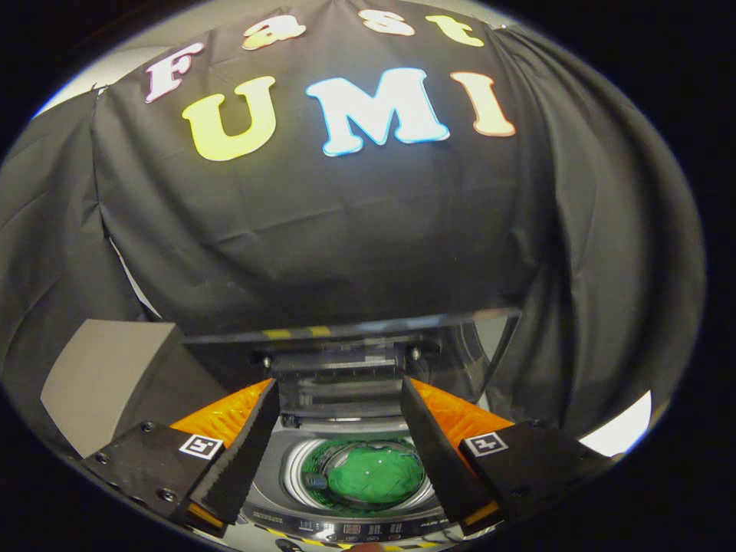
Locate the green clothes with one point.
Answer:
(376, 475)

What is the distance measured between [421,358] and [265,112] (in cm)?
80.0

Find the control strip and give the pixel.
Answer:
(353,529)

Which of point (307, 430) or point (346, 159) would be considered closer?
point (307, 430)

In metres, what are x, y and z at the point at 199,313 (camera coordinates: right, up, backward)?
(-0.671, -0.166, -0.834)

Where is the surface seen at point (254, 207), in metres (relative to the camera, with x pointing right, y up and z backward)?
(-0.342, 0.247, -0.690)

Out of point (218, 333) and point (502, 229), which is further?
point (218, 333)

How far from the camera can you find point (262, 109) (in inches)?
21.00

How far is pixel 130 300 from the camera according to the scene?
0.651 metres

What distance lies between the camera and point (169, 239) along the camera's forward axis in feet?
2.207

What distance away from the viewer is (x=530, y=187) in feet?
2.201

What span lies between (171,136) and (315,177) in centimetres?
55.2

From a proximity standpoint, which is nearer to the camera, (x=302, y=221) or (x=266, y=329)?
(x=302, y=221)

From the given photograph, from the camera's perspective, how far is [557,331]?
2.240 feet

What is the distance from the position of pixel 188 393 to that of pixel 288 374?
15.9 cm

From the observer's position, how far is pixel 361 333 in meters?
0.228

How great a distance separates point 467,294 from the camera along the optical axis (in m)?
0.912

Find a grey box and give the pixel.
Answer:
(107, 376)

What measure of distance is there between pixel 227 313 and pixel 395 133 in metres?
0.928

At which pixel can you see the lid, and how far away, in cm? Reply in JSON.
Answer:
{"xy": [345, 360], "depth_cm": 23.2}

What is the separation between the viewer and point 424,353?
242 millimetres
